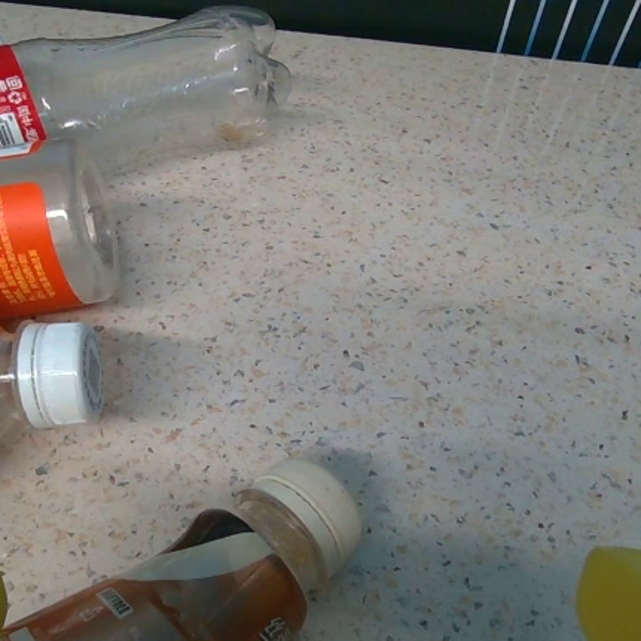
- As seen in the picture, which way should the gripper move horizontally to make room between itself and the brown bottle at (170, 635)?
- right
- Does pushing the gripper 1 inch ahead make its fingertips overshoot the brown bottle?
- yes
